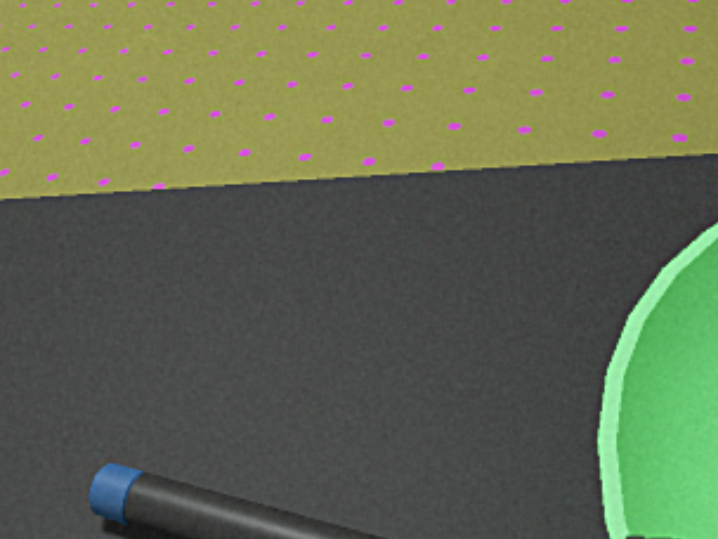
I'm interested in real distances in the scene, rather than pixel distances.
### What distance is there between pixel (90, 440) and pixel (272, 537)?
roughly 0.072 m

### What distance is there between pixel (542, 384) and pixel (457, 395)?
roughly 0.022 m

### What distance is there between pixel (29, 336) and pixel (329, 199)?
roughly 0.114 m

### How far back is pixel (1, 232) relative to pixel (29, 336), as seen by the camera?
roughly 0.046 m

